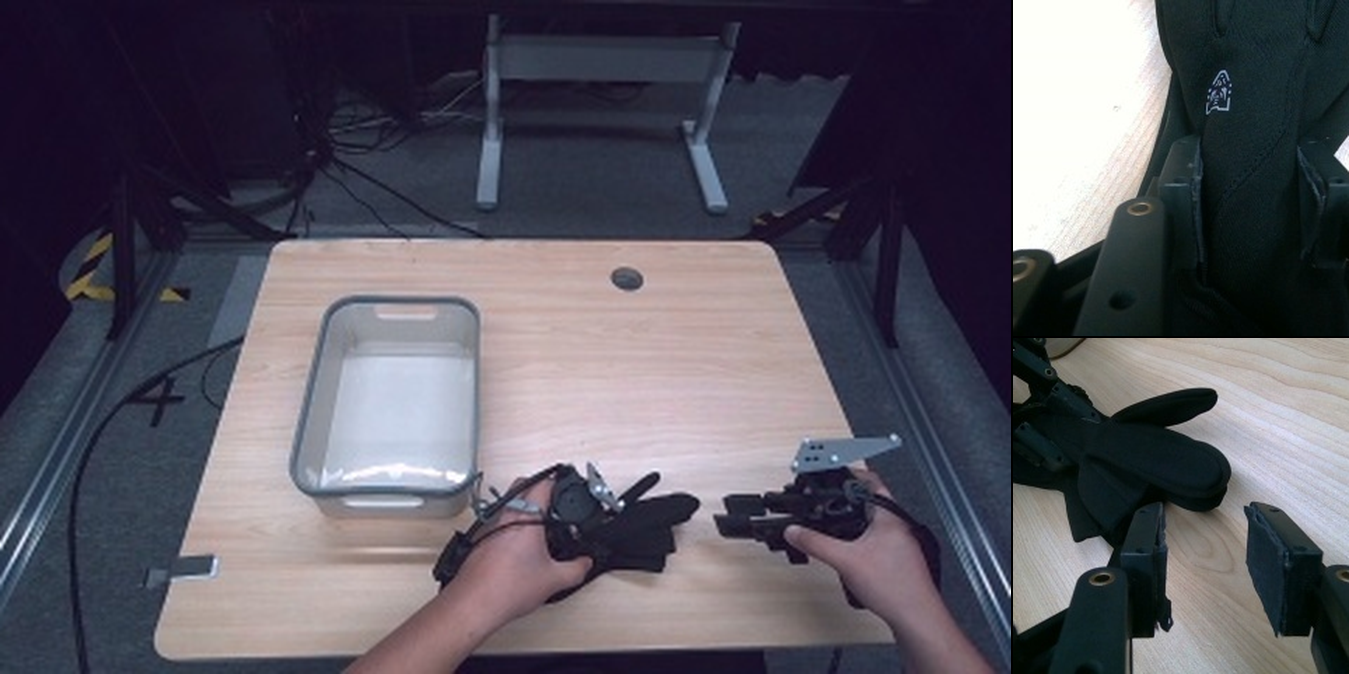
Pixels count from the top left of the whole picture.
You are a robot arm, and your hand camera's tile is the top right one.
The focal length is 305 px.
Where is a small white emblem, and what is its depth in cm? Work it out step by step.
Position in the image: (1220, 91)
Edge pixels: (1217, 109), (1222, 71)
Apparent size = sqrt((1222 - 1217)**2 + (109 - 71)**2) = 38 px
Real size ~ 1.2 cm
Distance = focal length * real size / apparent size = 305 * 1.2 / 38 = 9.6 cm
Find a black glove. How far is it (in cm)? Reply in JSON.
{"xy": [1264, 140], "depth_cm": 8.7}
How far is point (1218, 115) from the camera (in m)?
0.091
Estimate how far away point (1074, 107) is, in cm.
11.6
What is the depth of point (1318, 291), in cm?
9.0
